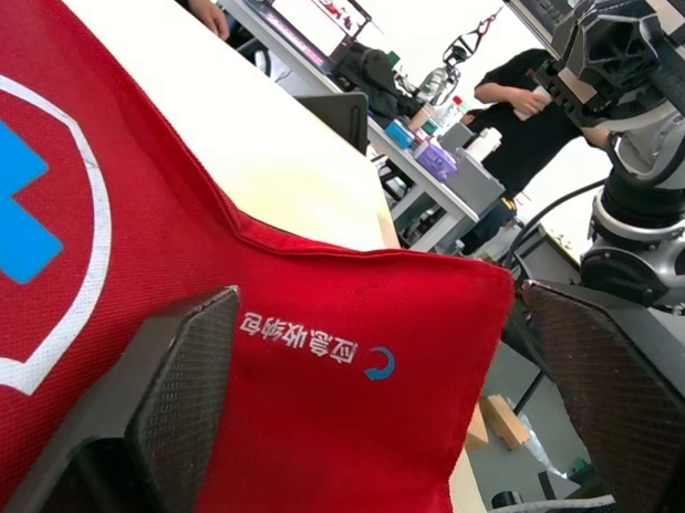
(1) Depth of the surface at <446, 267> from the viewer?
A: 11.9 centimeters B: 18.8 centimeters C: 7.5 centimeters D: 29.8 centimeters
Solution: A: 11.9 centimeters
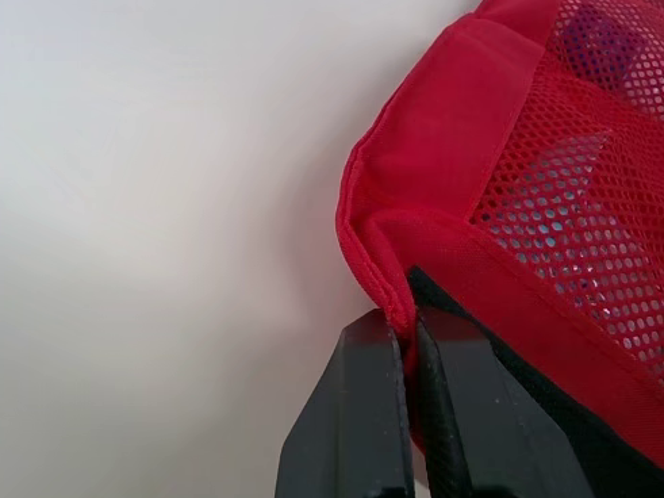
(2) Depth of the red hem located at <384, 267> from the viewer?
A: 4.4 centimeters B: 9.2 centimeters
Solution: B: 9.2 centimeters
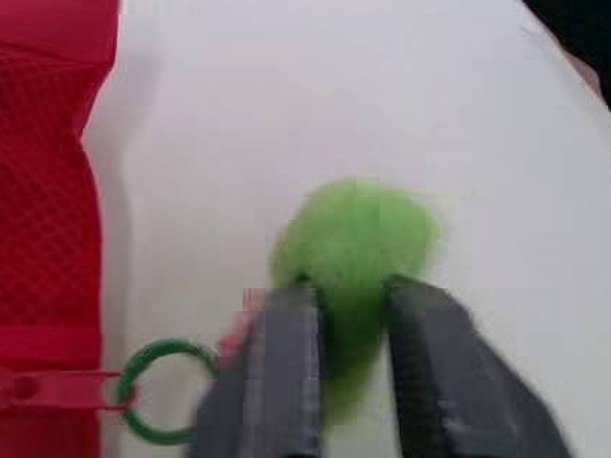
(3) Depth of the surface at <13, 214> from the viewer?
A: 56.4 centimeters B: 22.6 centimeters C: 14.3 centimeters D: 35.7 centimeters
Solution: C: 14.3 centimeters
